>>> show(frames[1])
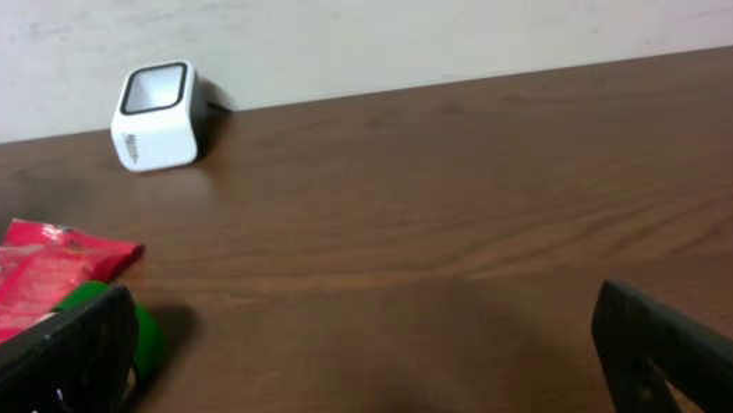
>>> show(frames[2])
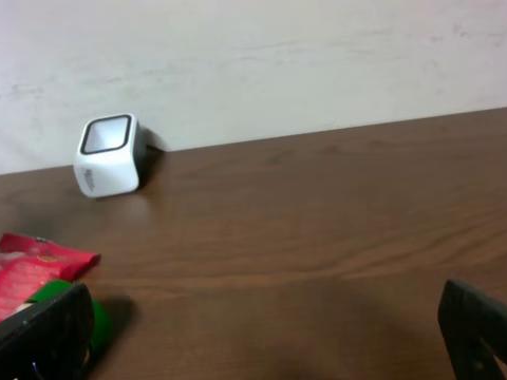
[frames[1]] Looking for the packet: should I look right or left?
left
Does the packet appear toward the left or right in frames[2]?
left
